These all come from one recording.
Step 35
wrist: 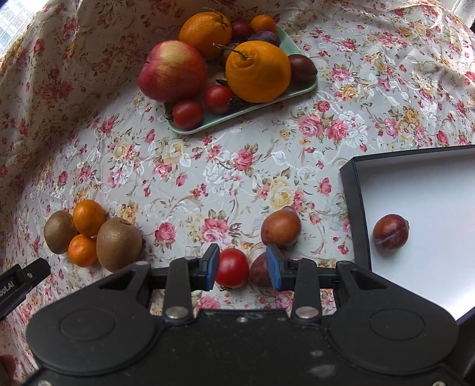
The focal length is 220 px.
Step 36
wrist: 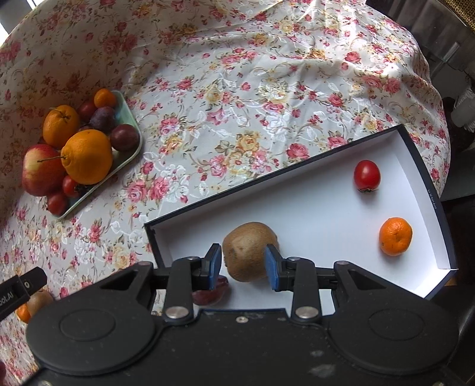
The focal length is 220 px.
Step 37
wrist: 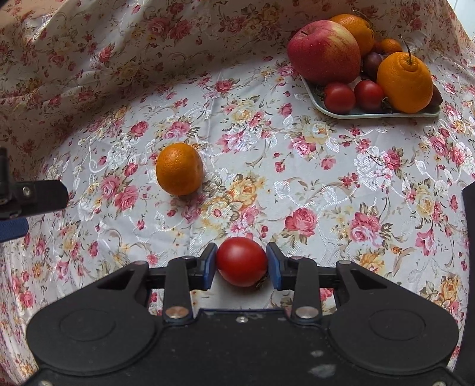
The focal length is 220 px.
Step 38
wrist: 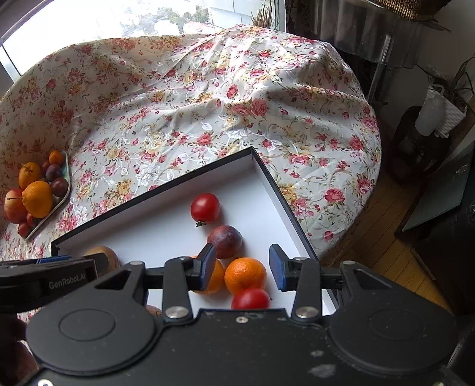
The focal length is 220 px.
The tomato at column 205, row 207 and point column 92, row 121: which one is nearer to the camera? tomato at column 205, row 207
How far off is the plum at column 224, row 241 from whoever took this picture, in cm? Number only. 22.2
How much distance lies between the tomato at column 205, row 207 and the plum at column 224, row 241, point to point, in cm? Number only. 4.6
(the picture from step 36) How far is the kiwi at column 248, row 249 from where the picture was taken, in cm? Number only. 18.3
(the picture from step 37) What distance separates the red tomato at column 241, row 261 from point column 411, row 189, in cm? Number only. 16.9
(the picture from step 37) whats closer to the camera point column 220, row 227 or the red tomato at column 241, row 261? red tomato at column 241, row 261
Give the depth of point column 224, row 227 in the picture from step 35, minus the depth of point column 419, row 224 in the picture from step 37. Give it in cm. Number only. 6.6
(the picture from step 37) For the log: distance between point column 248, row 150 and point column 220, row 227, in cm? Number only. 7.3
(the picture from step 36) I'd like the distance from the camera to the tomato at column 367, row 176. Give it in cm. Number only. 21.9
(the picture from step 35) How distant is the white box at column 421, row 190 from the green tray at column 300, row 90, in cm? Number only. 18.5
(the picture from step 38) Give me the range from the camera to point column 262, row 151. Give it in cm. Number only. 30.3
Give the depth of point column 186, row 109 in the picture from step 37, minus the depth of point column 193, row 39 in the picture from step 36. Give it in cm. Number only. -6.4
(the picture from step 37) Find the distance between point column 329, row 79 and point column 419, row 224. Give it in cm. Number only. 16.3
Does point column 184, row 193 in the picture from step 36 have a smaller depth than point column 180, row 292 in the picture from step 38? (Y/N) N
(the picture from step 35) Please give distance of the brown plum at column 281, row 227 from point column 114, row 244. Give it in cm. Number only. 15.5
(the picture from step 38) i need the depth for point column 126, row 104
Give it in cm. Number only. 38.3
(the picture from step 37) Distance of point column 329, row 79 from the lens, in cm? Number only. 18.7
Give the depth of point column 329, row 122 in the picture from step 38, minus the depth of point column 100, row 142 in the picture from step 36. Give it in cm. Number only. 9.1
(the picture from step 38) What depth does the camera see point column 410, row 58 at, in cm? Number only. 33.0
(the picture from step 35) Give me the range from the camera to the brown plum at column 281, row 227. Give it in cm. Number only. 18.0
